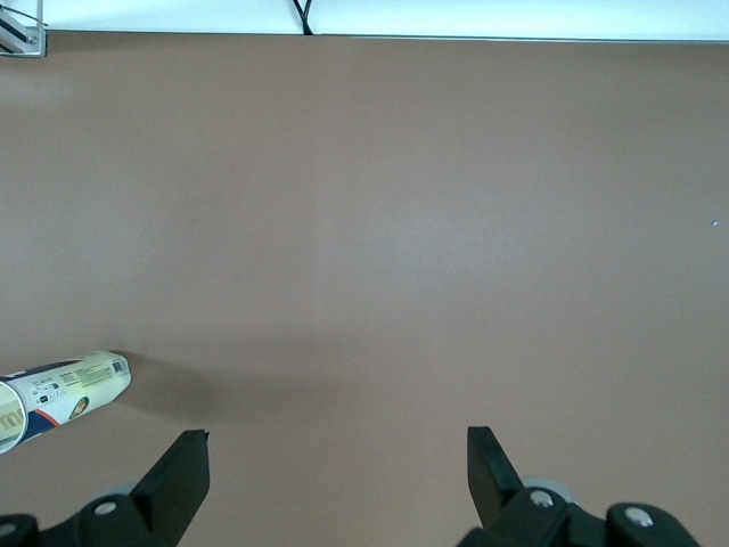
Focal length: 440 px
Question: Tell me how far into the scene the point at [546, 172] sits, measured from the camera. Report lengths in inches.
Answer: 25.2

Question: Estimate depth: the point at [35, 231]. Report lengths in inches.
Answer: 25.3

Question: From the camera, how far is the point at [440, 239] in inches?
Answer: 25.2

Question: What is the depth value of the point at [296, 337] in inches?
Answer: 25.1

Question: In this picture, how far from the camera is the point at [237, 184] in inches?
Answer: 25.2

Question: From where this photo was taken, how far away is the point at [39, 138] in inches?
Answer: 25.3

